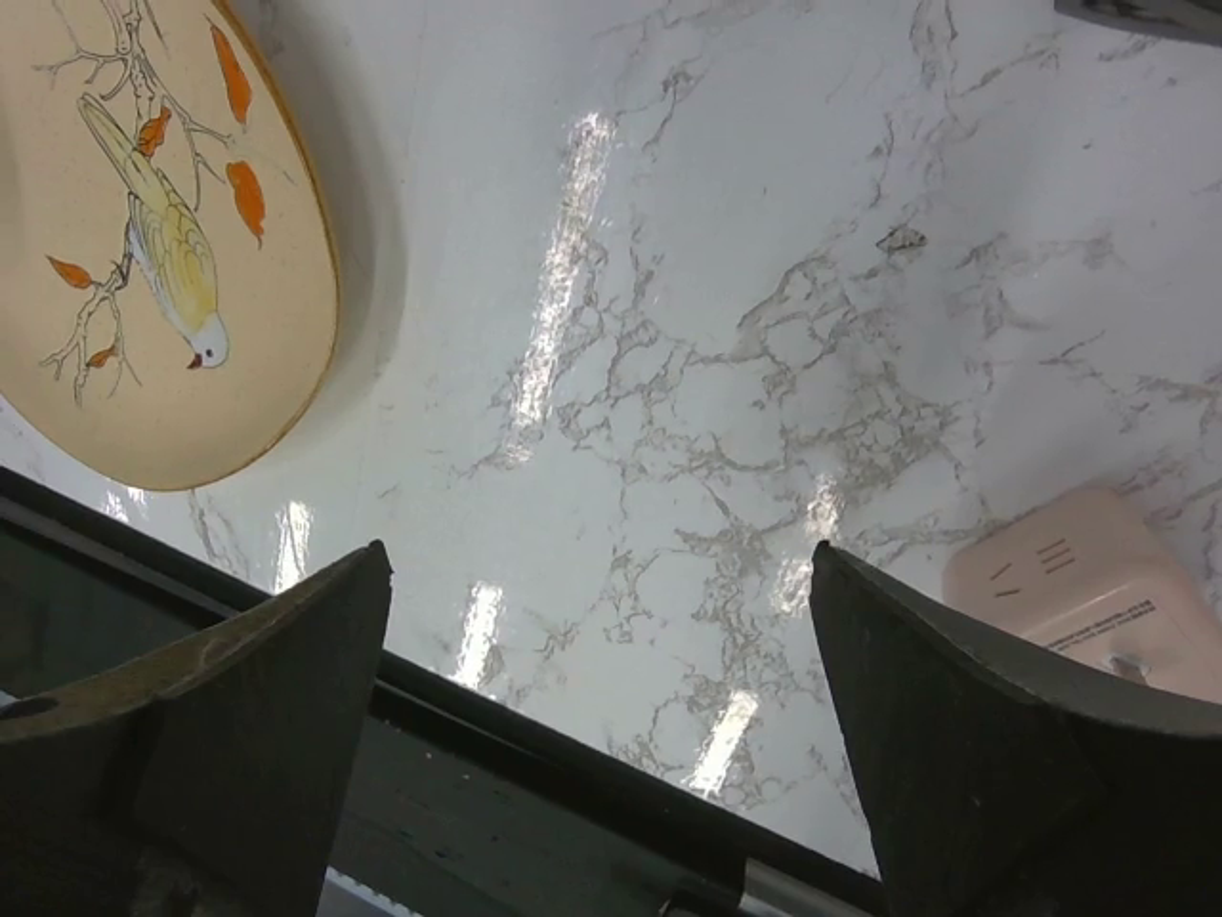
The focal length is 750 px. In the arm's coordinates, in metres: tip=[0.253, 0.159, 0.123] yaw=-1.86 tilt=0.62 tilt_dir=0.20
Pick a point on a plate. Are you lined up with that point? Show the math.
Plate: pixel (172, 295)
Spot straight below the gripper: (706, 419)
Offset right in the picture ~ -0.211 m
Offset up in the picture ~ 0.035 m
Picture right, in the arm's axes = (cos(yaw), sin(yaw)) = (cos(-1.86), sin(-1.86)) = (-0.285, -0.958)
Picture up, in the arm's axes = (-sin(yaw), cos(yaw)) = (0.958, -0.285)
Move = offset right * picture right + offset up * picture up = -0.211 * (-0.285, -0.958) + 0.035 * (0.958, -0.285) = (0.094, 0.192) m
Goal = tip + move = (0.253, 0.159) + (0.094, 0.192) = (0.347, 0.351) m
Distance to move = sqrt(0.094**2 + 0.192**2) = 0.214 m
Lined up (within 0.02 m)? 0.214 >= 0.02, so no
